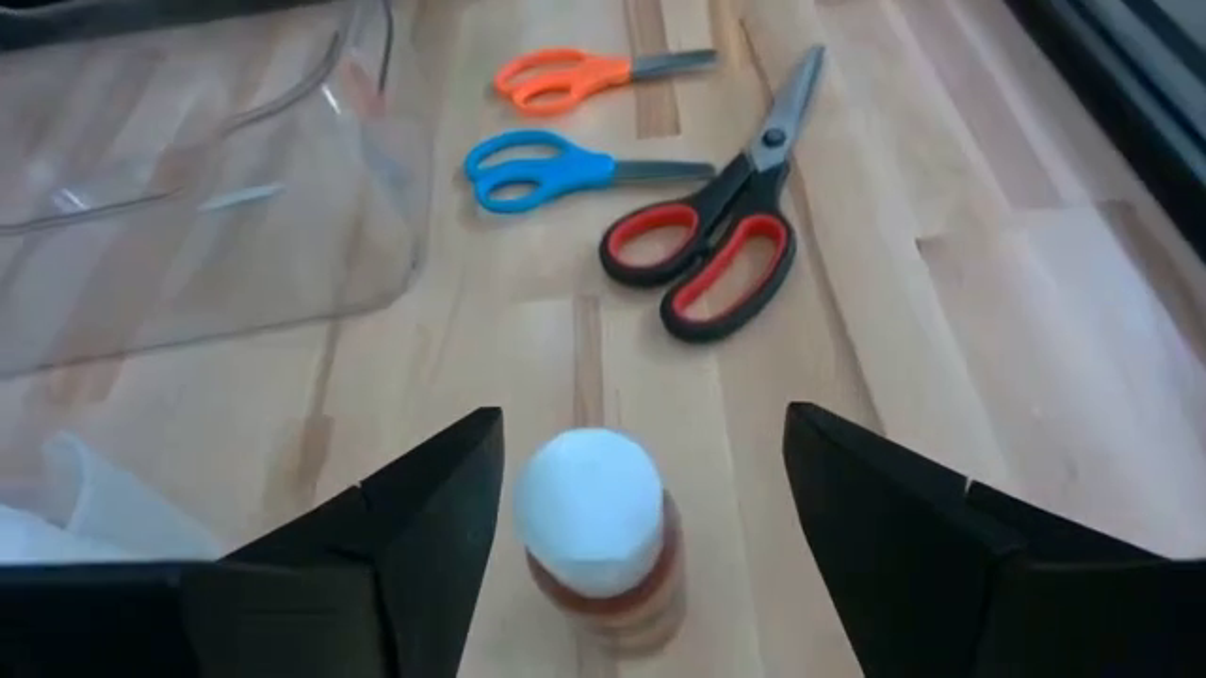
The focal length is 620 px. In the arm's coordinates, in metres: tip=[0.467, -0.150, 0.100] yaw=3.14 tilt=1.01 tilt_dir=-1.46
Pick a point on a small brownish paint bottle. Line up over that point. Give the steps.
Small brownish paint bottle: pixel (588, 518)
Spot straight below the gripper: (662, 454)
Offset right in the image ~ -0.014 m
Offset up in the image ~ -0.011 m
Image right, in the arm's axes = (cos(yaw), sin(yaw)) = (cos(3.14), sin(3.14)) = (-1.000, 0.002)
Image up, in the arm's axes = (-sin(yaw), cos(yaw)) = (-0.002, -1.000)
Move = offset right * image right + offset up * image up = -0.014 * (-1.000, 0.002) + (-0.011) * (-0.002, -1.000) = (0.014, 0.011) m
Target = tip + move = (0.467, -0.150) + (0.014, 0.011) = (0.481, -0.139) m
Distance to move = sqrt(0.014**2 + 0.011**2) = 0.018 m
Lined up already (within 0.02 m)? 0.018 < 0.02, so yes
